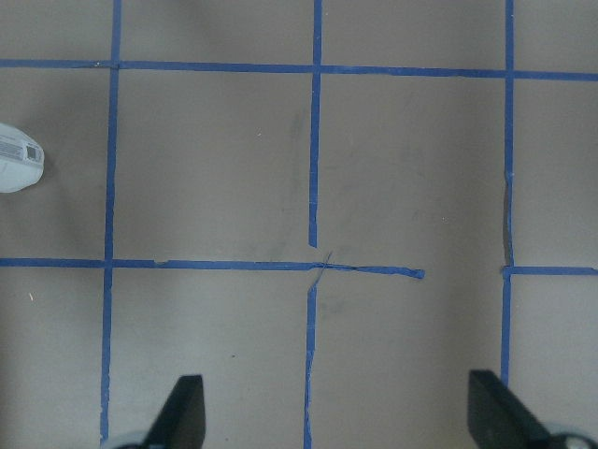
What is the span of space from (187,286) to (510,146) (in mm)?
426

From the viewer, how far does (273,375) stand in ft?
1.716

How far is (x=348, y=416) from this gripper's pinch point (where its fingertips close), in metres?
0.406

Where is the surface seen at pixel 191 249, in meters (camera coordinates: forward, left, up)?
(0.520, 0.131, -0.028)

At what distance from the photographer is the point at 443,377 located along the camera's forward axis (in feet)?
1.730

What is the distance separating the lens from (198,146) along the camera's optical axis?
1.704 ft

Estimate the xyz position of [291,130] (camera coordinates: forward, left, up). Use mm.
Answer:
(522, 11, 115)

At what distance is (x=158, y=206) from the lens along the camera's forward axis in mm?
519

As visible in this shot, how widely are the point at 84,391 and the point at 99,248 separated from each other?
17.2 centimetres

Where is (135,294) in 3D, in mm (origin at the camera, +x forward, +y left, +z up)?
(519, 197, -81)

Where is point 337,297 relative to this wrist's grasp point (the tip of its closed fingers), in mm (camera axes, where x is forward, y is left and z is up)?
(364, -33, -29)

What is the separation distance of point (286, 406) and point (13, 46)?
54.1cm

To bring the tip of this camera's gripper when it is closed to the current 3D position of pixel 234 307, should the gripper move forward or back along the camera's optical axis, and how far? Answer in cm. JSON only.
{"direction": "forward", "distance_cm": 36.1}

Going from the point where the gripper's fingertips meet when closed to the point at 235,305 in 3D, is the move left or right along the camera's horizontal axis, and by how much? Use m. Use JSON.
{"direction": "left", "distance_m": 0.089}

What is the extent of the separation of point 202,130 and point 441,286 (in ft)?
1.130

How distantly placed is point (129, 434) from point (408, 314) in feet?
1.199

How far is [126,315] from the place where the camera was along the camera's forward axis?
519 mm

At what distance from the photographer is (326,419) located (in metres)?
0.524

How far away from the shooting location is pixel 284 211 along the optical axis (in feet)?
1.713

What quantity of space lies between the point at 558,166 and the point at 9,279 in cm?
67.5

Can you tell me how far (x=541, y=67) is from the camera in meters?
0.528

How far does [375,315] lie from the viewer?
525 millimetres
